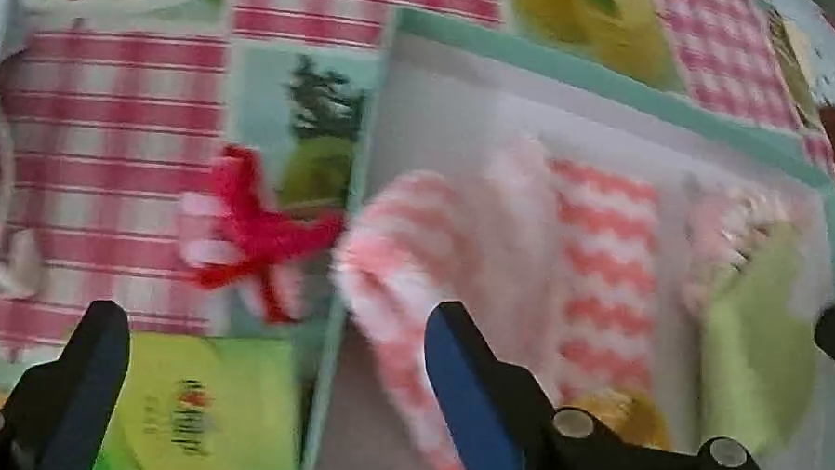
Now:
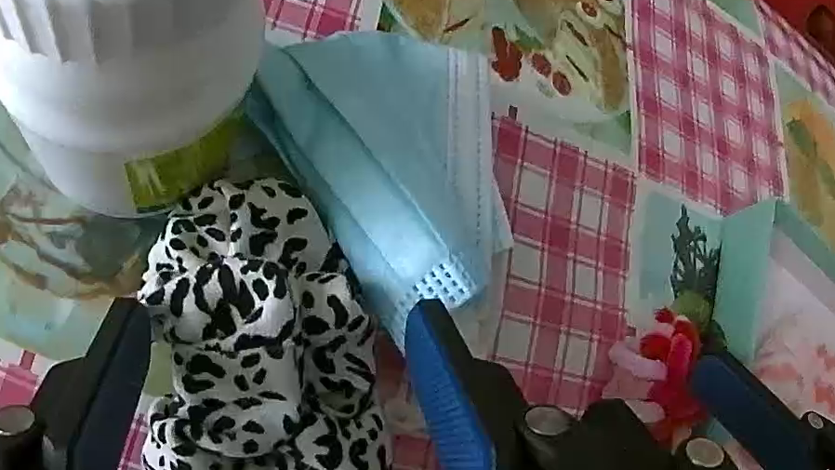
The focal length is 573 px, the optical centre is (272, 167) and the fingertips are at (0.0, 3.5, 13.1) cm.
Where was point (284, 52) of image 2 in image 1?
out of view
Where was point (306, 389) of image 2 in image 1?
out of view
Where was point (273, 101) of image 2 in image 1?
out of view
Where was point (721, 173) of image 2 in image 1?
[374, 14]
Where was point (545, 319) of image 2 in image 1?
[108, 187]
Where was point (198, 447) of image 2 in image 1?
out of view
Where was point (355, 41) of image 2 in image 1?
out of view
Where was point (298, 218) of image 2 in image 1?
out of view
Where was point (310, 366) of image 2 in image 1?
out of view
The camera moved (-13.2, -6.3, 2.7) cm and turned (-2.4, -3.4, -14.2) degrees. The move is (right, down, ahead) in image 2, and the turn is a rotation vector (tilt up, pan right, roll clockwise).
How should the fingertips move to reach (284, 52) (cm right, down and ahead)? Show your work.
Same point in image 1: out of view, so can't triangulate
Estimated depth ≈ 16.0 cm
Right of the camera = (x - centre x) × depth / focal length = (284 - 272) × 16.0 / 573 = 0.3 cm
Down from the camera = (y - centre y) × depth / focal length = (52 - 167) × 16.0 / 573 = -3.2 cm
Offset = (right, down, depth) - fingertips = (0.3, -3.2, 16.0) - (0.0, 3.5, 13.1) = (0.3, -6.7, 2.9) cm
Would closing now pinch that exact spot? no
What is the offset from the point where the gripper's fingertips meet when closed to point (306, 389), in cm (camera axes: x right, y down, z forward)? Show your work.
Same point in image 1: out of view, so can't triangulate
Estimated depth ≈ 12.1 cm
Right of the camera ≈ 0.7 cm
Down from the camera ≈ 5.0 cm
Offset = (right, down, depth) - fingertips = (0.7, 5.0, 12.1) - (0.0, 3.5, 13.1) = (0.7, 1.5, -1.0) cm
Would closing now pinch that exact spot? maybe
